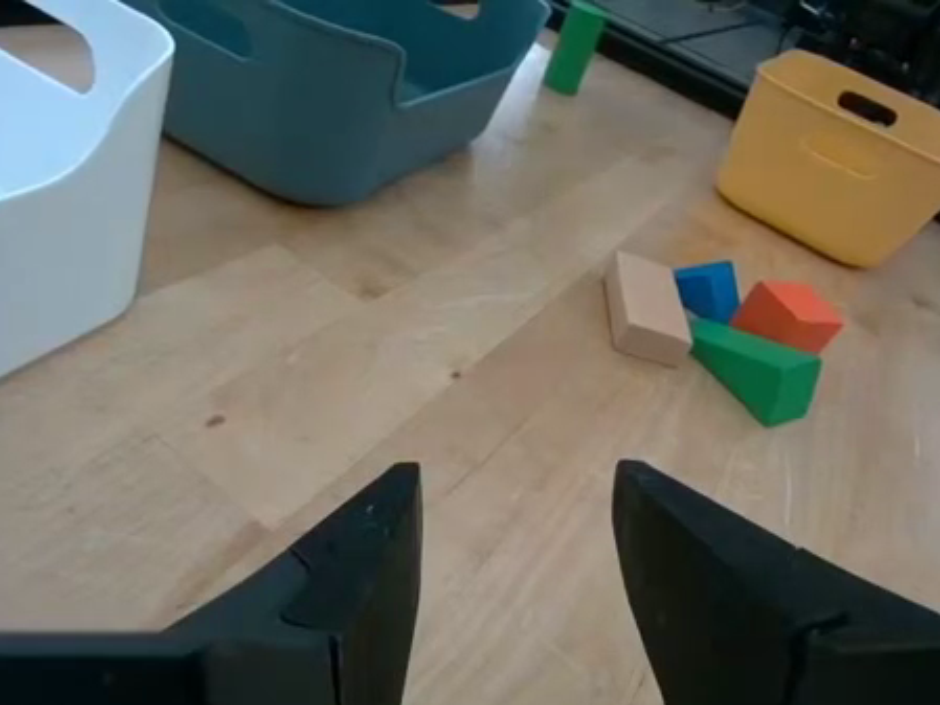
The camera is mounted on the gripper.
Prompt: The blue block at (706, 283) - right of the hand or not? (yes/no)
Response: Yes

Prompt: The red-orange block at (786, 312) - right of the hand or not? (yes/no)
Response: Yes

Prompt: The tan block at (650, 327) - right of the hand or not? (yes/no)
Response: Yes

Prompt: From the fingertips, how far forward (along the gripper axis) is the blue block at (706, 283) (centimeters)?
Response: The blue block at (706, 283) is 22 centimeters ahead.

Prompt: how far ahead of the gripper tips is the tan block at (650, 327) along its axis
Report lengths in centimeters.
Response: Estimated 17 centimeters.

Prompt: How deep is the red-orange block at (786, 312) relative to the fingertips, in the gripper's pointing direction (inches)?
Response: 7 inches more.

